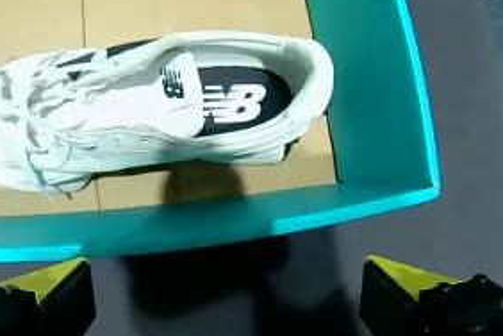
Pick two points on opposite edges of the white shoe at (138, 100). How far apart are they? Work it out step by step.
Physical size ≈ 7.5 cm
Opposite edges: (135, 44), (143, 167)
Apparent size = √((143 − 135)² + (167 − 44)²) = 123 px
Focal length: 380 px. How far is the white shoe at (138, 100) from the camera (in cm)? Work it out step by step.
Distance = focal length × physical size ÷ apparent size = 380 × 7.5 ÷ 123 = 23.2 cm
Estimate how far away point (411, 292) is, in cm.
8.4
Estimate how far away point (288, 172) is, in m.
0.324
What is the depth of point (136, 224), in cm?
21.6
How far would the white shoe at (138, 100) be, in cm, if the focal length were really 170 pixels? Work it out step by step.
Distance = focal length × physical size ÷ apparent size = 170 × 7.5 ÷ 123 = 10.4 cm
